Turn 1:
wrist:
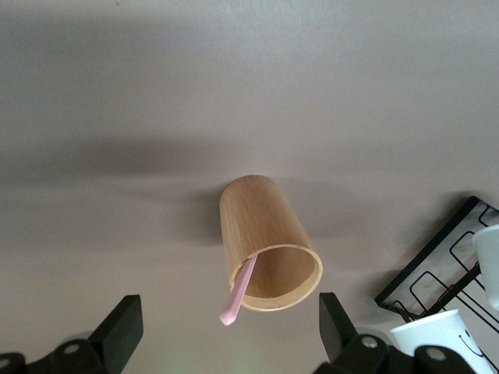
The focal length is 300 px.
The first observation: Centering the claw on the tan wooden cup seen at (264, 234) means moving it 2.3 centimetres to the right and 0.9 centimetres up.
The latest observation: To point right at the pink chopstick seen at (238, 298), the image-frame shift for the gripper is down.
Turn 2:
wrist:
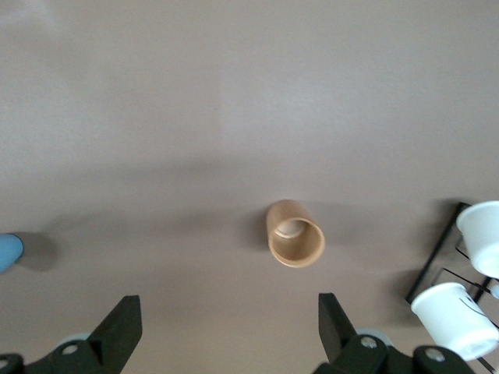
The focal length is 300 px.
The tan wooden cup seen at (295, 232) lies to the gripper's right.
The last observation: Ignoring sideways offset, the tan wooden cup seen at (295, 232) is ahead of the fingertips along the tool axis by 39.6 centimetres.
